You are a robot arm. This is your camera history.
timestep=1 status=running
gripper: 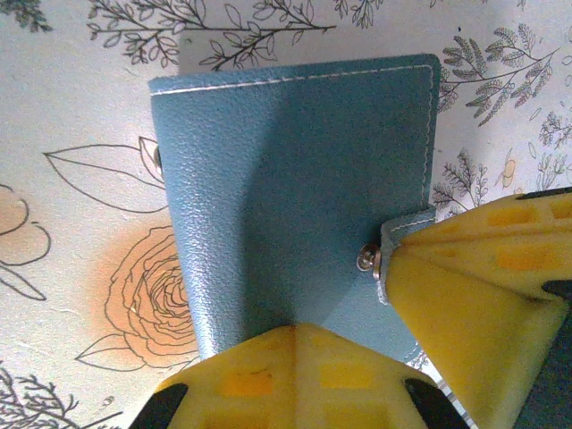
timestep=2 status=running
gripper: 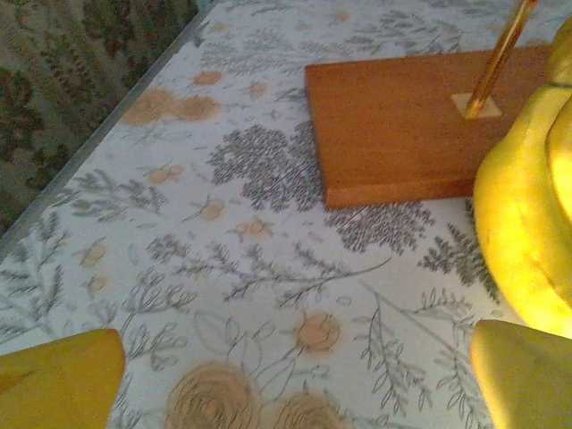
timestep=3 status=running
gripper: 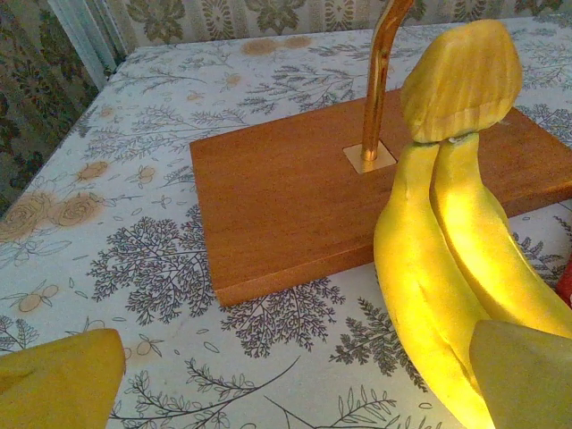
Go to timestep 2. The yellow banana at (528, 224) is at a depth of 15.3 cm.
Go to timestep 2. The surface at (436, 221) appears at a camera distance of 19.4 cm.
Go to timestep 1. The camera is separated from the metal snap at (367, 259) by 9.8 cm.
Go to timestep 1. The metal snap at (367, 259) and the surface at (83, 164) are 7.3 cm apart.
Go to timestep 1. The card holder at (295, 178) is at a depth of 8.1 cm.
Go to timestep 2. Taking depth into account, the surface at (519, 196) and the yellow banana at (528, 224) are 1.3 cm apart.
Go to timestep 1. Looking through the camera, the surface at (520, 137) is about 16.6 cm away.
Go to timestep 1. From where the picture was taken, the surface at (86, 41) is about 6.5 cm away.
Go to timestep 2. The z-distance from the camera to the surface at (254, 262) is 18.5 cm.
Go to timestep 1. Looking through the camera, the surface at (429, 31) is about 11.5 cm away.
